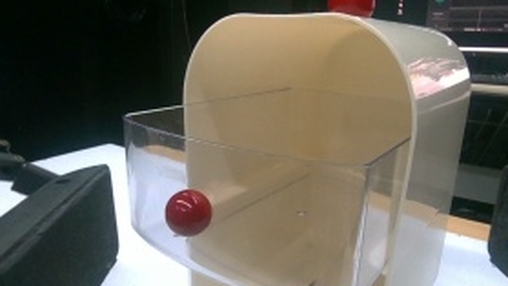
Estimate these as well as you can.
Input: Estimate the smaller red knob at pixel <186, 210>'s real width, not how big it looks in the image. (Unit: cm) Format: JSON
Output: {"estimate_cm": 1.7}
